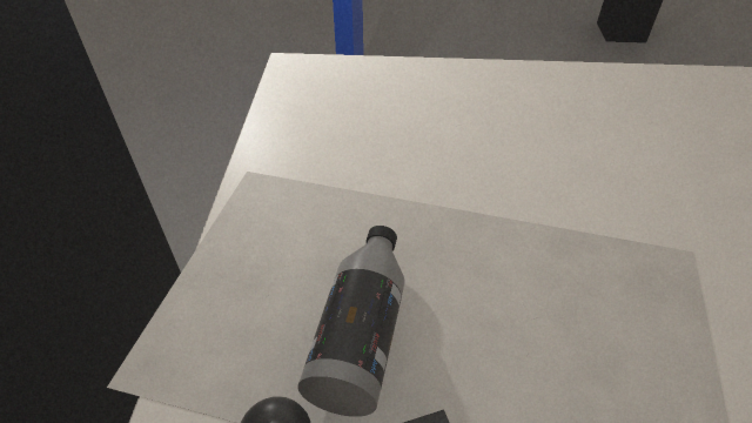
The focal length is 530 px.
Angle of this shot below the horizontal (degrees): 46
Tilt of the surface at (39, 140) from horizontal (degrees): 90
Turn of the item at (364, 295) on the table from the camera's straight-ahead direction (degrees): 12
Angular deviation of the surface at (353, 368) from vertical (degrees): 70
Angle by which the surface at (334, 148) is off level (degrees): 0
